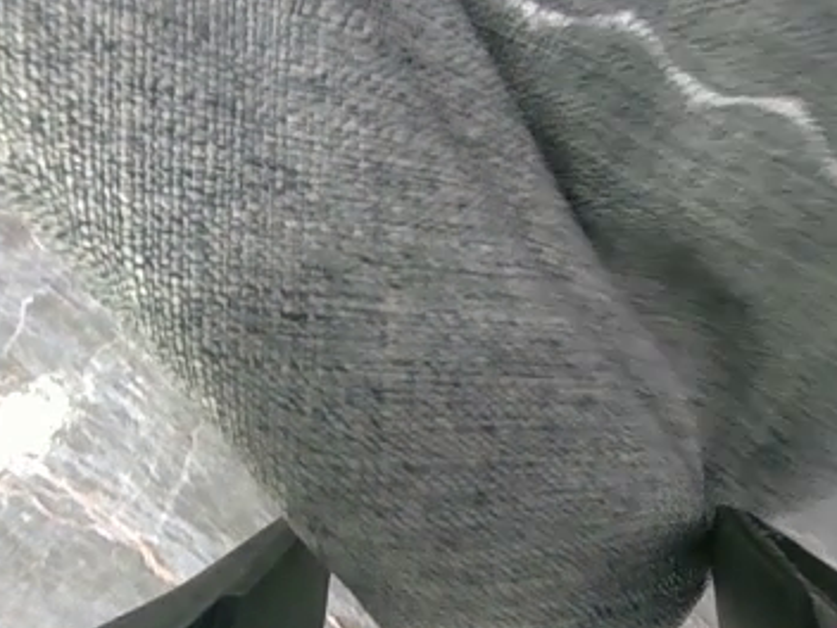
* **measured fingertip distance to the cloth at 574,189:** 5.4 cm.
